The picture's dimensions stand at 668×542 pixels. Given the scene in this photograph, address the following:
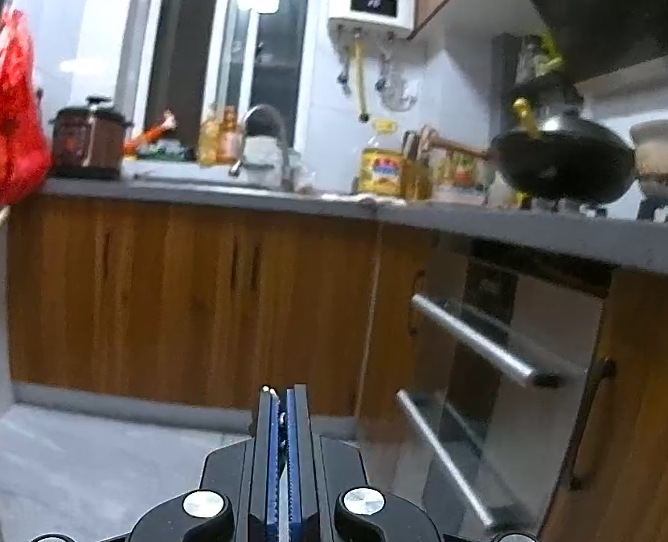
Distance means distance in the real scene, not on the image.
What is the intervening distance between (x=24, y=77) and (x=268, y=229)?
844mm

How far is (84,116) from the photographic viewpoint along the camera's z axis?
4.677 feet

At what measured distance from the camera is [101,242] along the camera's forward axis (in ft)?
4.536

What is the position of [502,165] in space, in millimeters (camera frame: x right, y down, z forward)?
(372, -233, 1030)

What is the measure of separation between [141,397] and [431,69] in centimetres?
164.0

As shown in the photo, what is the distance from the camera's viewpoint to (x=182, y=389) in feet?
4.873

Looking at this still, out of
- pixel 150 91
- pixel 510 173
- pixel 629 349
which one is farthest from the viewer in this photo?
pixel 150 91

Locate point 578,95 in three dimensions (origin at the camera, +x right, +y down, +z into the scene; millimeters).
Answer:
(745, -525, 1297)

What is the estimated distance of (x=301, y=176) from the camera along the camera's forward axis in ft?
6.158

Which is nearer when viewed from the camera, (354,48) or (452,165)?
(452,165)

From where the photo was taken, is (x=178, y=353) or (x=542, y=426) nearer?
(x=542, y=426)

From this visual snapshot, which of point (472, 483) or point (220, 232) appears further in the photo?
point (220, 232)

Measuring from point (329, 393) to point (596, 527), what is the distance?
119.1cm

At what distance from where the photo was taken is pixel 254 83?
2034 millimetres

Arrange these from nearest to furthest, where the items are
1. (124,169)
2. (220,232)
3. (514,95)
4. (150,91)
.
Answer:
(220,232) → (514,95) → (124,169) → (150,91)

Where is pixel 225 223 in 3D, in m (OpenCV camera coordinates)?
(-0.318, -0.141, 1.429)

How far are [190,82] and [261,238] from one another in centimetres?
99.7

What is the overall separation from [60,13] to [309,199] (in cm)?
119.7

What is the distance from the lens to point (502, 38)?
65.57 inches

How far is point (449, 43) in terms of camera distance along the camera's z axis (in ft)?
5.697

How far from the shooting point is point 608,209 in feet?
3.355

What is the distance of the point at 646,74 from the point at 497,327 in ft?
2.706

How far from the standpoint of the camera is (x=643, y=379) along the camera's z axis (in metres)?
0.388
